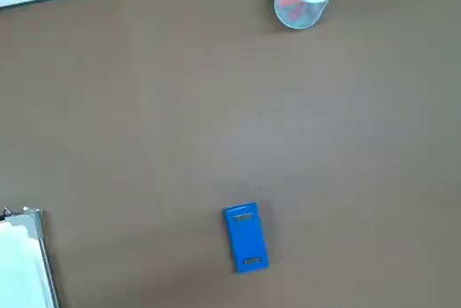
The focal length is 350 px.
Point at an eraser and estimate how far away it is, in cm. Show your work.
Pixel: (247, 236)
Edges: (239, 204), (253, 271)
Span in pixels = √((253 - 239)² + (271 - 204)²) = 68 px
Physical span ≈ 11.0 cm
Depth = focal length · physical span / span in pixels = 350 · 11.0 / 68 = 56.6 cm
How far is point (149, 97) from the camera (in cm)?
57.0
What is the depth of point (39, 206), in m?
0.57
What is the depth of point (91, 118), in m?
0.57
